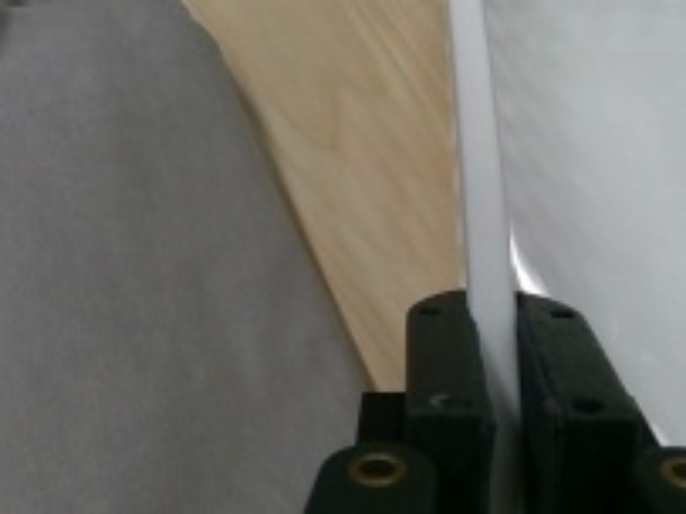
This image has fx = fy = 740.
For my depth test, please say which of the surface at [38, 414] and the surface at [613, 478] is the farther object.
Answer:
The surface at [38, 414].
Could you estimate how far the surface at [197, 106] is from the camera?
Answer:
Around 181 mm.
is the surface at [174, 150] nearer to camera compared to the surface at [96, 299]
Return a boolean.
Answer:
False
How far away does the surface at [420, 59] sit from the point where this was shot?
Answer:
Around 218 mm.
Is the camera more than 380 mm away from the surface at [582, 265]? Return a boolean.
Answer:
False
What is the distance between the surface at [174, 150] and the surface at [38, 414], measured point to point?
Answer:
Around 65 mm.
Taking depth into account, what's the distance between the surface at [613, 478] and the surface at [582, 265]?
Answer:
Around 116 mm.
